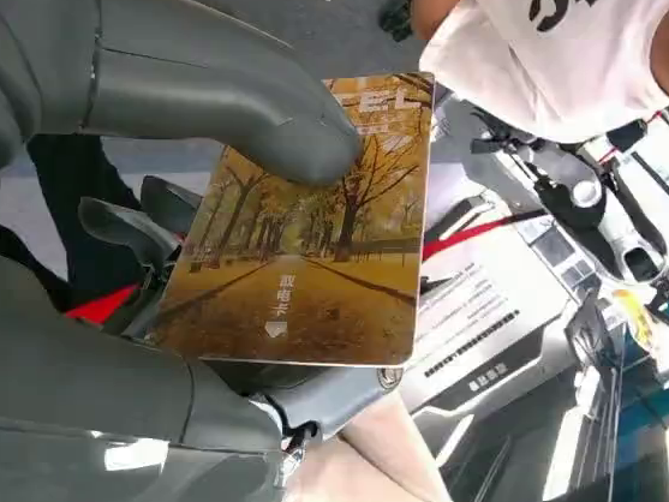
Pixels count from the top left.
Is the seated person @ (589, 35) more in the foreground than the spot at (465, 362)?
(A) Yes (B) No
Answer:
A
Estimate the extra distance from the camera to the spot at (517, 276) compared with the spot at (419, 13).
(A) 6.27 m (B) 4.01 m
Answer:
A
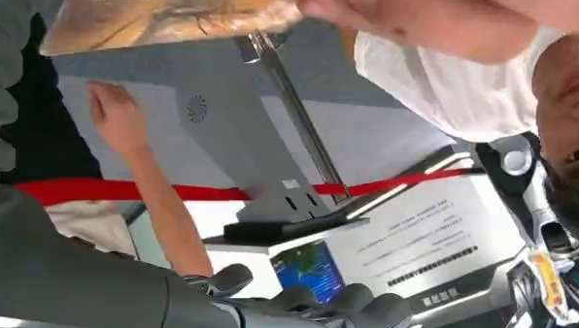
Is the spot at (355, 262) more in the foreground than the spot at (270, 189)?
(A) No (B) Yes
Answer:
A
